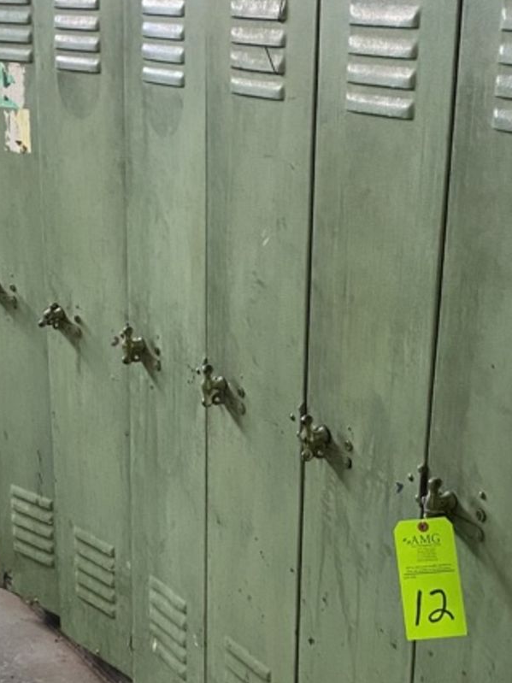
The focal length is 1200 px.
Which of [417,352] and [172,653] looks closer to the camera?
[417,352]

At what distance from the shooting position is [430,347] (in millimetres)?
1814

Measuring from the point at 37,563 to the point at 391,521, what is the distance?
4.97ft

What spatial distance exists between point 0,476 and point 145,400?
2.74 ft

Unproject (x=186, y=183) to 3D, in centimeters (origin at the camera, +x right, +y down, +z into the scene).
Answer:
(-13, -30, 236)

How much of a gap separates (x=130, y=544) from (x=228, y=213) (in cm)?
92

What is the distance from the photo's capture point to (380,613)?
6.56 ft

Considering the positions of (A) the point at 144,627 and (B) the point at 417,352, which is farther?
(A) the point at 144,627

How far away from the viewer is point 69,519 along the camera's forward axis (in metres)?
3.00

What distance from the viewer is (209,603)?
2485 mm

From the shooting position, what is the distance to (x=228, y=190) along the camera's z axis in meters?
2.23

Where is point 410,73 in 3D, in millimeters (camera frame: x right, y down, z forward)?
(225, -387, 1790)

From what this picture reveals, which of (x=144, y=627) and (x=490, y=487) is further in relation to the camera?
(x=144, y=627)

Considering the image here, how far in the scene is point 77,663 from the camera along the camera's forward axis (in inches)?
121

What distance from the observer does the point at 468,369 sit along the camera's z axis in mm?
1755

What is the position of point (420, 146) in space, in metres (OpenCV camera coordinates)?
(0.24, -0.28, 1.79)

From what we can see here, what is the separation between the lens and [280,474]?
220 centimetres

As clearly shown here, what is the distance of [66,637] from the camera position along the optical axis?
3189 mm

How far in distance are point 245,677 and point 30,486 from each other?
1.01 m

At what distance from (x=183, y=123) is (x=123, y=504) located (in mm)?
919

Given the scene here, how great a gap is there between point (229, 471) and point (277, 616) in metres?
0.30
